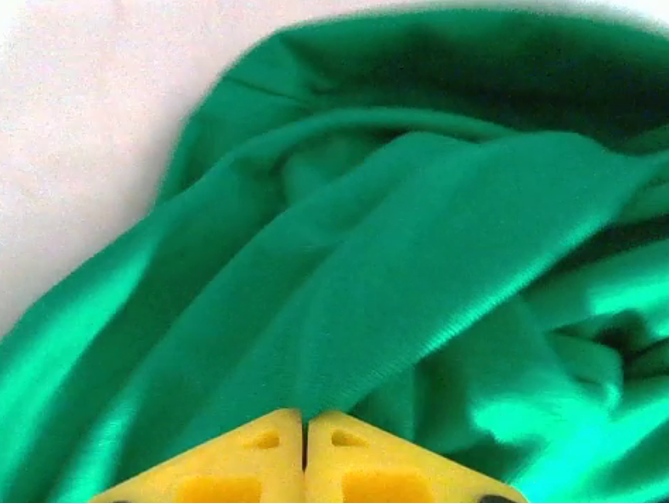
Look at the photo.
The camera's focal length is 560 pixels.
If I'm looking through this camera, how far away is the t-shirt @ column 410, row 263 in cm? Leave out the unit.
11.3
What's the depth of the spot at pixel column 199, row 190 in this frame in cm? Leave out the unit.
19.4
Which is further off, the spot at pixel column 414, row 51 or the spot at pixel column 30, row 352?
spot at pixel column 414, row 51
